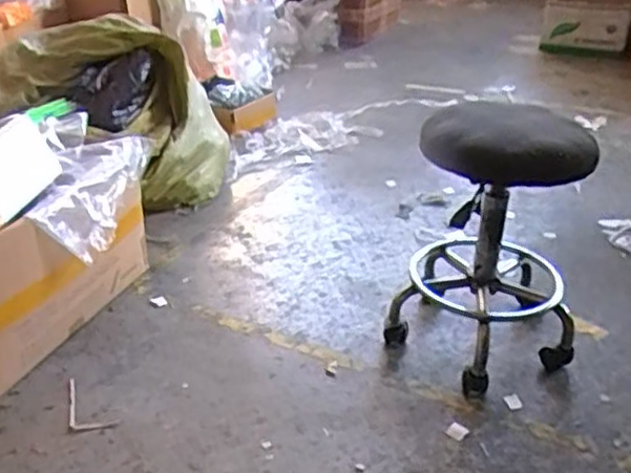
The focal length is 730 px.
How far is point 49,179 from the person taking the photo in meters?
1.473

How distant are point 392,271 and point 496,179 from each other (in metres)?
0.527

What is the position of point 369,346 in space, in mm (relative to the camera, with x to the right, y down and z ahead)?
(116, 242, 1626)

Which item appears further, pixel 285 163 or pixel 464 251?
pixel 285 163

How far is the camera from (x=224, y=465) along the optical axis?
52.09 inches

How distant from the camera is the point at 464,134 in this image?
1329 mm

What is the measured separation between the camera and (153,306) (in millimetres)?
1727

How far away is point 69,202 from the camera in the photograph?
148.0 cm

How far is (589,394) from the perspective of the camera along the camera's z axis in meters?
1.519

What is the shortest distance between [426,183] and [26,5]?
4.778 feet

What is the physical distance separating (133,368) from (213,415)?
0.228 metres

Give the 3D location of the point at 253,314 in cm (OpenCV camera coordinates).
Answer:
(-14.6, 18.3, 171.7)

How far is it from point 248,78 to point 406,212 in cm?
89.2

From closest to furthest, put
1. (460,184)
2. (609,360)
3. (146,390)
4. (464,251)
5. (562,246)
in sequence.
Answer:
(146,390) < (609,360) < (464,251) < (562,246) < (460,184)

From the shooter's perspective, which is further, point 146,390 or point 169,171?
point 169,171

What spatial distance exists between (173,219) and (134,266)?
1.095ft

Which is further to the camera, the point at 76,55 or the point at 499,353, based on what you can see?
the point at 76,55

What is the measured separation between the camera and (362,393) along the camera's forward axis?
4.890 feet

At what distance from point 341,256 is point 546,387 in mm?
630

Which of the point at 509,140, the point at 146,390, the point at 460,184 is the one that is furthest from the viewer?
the point at 460,184

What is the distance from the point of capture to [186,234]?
2.006 metres

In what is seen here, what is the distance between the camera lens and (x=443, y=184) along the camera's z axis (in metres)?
2.259

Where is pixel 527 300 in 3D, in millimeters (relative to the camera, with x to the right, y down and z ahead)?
(449, 136, 1602)
